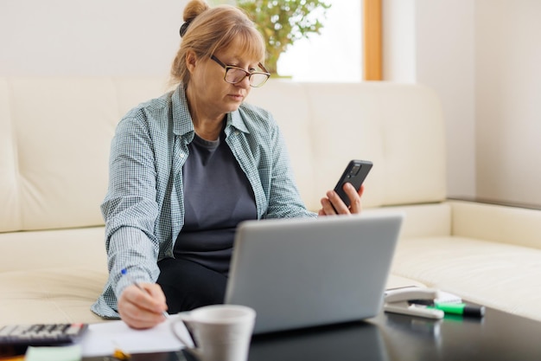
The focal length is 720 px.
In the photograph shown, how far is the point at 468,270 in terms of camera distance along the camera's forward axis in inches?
83.4

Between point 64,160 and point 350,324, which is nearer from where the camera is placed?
point 350,324

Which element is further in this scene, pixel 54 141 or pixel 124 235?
pixel 54 141

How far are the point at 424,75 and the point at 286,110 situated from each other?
104cm

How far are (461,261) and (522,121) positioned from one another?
1123 mm

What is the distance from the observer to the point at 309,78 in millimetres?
3383

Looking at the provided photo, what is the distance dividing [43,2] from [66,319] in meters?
1.43

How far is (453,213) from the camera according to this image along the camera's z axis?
2.90 m

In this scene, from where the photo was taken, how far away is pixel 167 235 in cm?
168

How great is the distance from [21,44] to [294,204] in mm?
1305

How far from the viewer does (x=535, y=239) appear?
8.26 ft

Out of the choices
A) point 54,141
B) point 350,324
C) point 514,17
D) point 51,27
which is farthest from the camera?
point 514,17

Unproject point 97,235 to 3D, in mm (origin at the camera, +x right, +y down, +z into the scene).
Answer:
(-538, 172, 2229)

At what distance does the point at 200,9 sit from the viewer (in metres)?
1.90

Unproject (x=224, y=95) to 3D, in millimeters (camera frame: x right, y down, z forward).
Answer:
(-111, -203, 1721)

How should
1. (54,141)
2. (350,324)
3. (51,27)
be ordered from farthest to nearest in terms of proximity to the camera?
(51,27) > (54,141) > (350,324)

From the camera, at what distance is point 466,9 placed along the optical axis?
11.1 ft

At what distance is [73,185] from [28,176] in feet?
0.43

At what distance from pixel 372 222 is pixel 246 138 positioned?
33.1 inches

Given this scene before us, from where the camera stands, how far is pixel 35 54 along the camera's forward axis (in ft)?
8.54

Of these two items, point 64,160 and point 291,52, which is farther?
point 291,52

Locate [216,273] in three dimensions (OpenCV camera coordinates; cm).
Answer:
(-13, 22, 169)

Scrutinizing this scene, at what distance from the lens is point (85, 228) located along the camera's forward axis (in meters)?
2.24
